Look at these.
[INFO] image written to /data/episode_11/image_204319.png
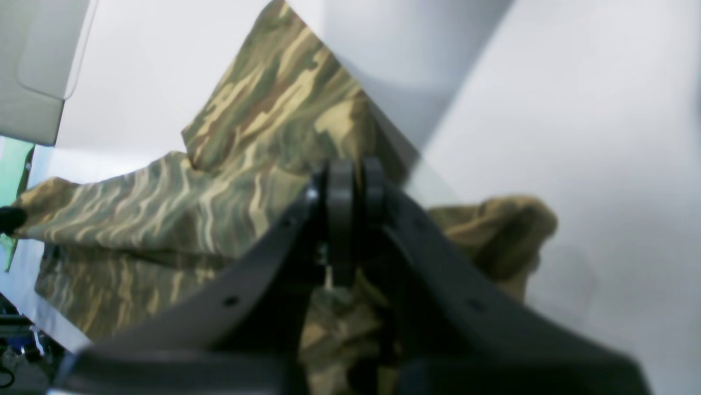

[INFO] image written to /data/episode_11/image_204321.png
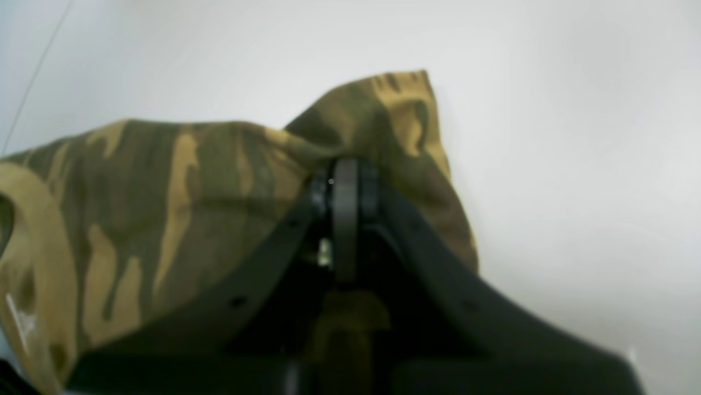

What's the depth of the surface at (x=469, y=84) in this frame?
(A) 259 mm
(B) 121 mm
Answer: B
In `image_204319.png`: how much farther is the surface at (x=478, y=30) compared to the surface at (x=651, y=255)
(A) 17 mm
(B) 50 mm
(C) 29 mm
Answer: B
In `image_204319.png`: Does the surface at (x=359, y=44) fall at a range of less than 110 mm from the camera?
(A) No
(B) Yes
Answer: A
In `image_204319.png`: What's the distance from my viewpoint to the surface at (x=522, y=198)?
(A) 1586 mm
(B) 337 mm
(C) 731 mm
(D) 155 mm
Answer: D
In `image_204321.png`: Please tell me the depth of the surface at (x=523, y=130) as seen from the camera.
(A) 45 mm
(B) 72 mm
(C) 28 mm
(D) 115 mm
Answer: D
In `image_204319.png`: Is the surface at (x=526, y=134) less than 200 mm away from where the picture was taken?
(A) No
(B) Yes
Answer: B
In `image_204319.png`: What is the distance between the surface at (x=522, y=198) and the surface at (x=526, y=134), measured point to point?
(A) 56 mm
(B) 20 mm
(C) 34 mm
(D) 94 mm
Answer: C
